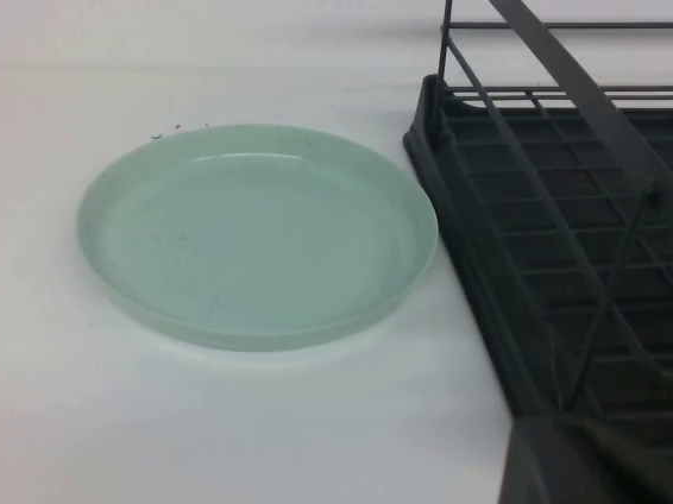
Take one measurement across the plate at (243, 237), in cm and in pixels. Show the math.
Physical size ≈ 19.5 cm
Edges: (80, 237), (436, 237)
Size in the image = 436 - 80 = 356 px
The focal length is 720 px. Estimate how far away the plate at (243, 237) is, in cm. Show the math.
Distance from the camera = focal length · physical size / size in the image = 720 · 19.5 / 356 = 39.4 cm
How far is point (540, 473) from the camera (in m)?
0.093
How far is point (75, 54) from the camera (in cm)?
55.6
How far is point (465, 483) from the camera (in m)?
0.291
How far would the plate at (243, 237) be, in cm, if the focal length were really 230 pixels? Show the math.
Distance from the camera = focal length · physical size / size in the image = 230 · 19.5 / 356 = 12.6 cm
